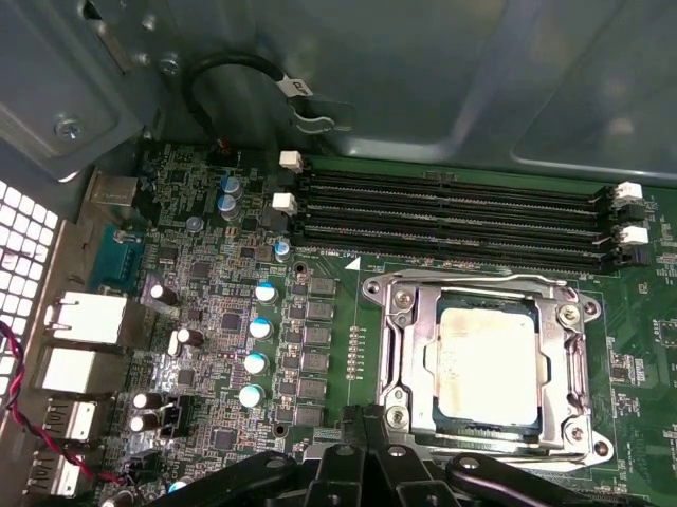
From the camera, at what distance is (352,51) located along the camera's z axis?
0.479ft

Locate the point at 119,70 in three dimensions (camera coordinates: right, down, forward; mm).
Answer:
(-69, -60, 131)

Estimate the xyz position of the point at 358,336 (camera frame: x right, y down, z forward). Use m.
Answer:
(0.009, 0.033, 0.178)

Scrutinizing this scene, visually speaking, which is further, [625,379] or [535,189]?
[535,189]

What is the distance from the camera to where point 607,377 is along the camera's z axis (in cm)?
17.5

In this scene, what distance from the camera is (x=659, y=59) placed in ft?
0.441

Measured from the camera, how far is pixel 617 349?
0.179 m

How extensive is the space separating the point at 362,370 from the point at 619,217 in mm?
130

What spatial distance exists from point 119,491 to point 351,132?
17.5 centimetres

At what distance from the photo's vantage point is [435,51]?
14.2 centimetres

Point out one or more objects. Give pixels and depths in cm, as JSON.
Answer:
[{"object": "cpu", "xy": [488, 364], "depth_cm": 16.8}, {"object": "green board", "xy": [212, 265], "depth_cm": 18.7}]

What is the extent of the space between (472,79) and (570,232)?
0.087 m

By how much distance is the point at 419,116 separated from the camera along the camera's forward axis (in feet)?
0.581

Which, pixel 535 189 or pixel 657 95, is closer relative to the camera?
pixel 657 95

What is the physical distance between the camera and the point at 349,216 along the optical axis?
7.56 inches

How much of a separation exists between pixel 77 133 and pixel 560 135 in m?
0.183

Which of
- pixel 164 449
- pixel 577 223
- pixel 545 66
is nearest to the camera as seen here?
pixel 545 66

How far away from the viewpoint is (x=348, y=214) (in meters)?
0.192
